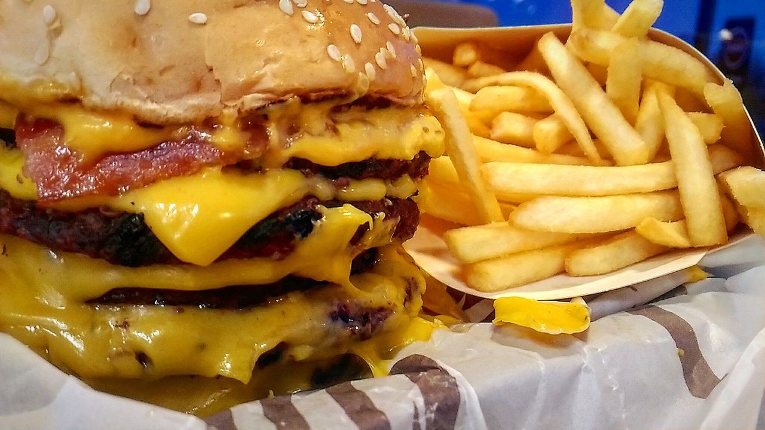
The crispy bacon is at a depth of 0.205m.
